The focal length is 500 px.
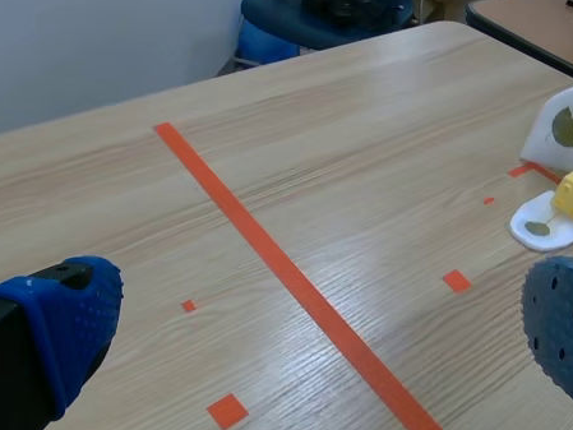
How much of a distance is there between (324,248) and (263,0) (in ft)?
4.804

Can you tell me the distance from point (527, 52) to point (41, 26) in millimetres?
922

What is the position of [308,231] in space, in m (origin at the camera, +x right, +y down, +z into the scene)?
(0.019, 0.015, 0.445)

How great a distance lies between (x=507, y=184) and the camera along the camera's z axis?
0.517 metres

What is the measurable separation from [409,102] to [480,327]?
0.330 metres

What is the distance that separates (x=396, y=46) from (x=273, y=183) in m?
0.365

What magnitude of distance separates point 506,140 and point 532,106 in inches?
3.97

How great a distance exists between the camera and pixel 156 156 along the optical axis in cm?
51.1

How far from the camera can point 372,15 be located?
5.343 ft

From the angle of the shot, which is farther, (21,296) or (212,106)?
(212,106)

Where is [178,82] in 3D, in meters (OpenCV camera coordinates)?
(-0.352, -0.427, 1.665)

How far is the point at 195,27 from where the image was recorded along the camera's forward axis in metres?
1.685

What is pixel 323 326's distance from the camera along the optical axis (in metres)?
0.371

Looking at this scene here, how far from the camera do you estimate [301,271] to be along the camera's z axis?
410 millimetres

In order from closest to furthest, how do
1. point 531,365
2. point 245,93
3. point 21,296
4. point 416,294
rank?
point 21,296 → point 531,365 → point 416,294 → point 245,93

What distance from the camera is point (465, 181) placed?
0.515 metres

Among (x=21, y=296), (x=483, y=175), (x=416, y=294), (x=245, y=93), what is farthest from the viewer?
(x=245, y=93)

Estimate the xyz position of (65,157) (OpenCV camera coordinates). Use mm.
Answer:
(-218, -56, 499)

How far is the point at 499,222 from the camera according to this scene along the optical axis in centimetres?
47.2

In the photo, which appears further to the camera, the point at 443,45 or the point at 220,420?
the point at 443,45

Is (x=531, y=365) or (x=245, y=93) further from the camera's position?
(x=245, y=93)

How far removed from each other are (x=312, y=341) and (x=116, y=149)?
0.291 m

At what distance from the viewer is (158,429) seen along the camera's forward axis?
30.3 centimetres
